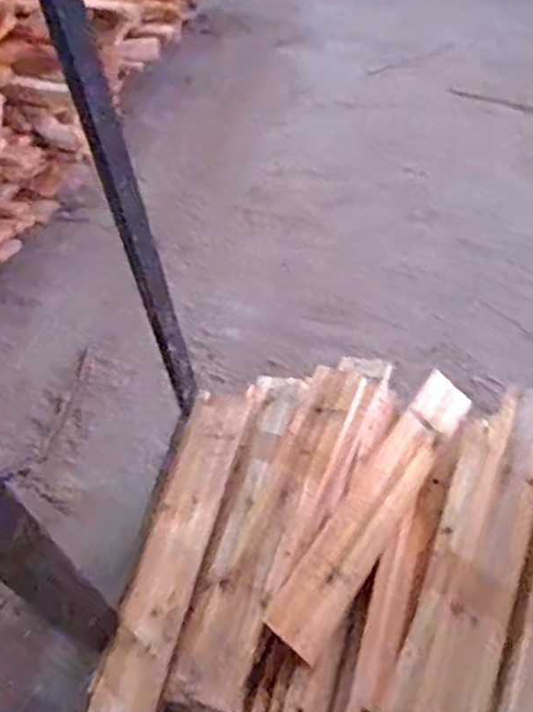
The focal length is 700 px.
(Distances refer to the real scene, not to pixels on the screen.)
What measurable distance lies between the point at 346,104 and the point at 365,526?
1.741 m

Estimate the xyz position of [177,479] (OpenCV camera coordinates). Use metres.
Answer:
(-0.142, 0.197, 1.143)

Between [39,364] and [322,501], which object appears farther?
[39,364]

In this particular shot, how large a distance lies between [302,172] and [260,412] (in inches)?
47.91

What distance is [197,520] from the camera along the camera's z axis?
1088 millimetres

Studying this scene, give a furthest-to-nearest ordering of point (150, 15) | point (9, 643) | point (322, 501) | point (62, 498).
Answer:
point (150, 15), point (62, 498), point (9, 643), point (322, 501)

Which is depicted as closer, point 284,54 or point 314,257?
point 314,257

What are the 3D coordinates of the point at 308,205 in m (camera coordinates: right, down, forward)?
(0.134, -0.476, 2.182)

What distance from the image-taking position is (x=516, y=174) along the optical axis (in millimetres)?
2245

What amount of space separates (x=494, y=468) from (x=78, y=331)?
1.666 metres

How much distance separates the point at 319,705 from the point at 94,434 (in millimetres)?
862

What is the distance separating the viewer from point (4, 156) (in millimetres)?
1613

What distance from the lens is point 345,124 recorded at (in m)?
2.303

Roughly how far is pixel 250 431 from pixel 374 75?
69.04 inches

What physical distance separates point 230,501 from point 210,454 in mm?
89

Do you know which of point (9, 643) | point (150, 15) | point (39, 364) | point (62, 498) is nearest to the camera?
point (9, 643)

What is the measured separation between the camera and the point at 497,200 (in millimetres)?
2182

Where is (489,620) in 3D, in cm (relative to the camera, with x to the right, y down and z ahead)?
(28.8, 33.9, 90.1)

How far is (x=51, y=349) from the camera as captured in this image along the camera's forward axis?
7.729 ft

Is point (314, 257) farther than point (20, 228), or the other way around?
point (314, 257)

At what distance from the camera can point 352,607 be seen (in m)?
0.980

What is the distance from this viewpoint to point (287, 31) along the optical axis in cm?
258.6

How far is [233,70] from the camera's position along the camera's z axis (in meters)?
2.476
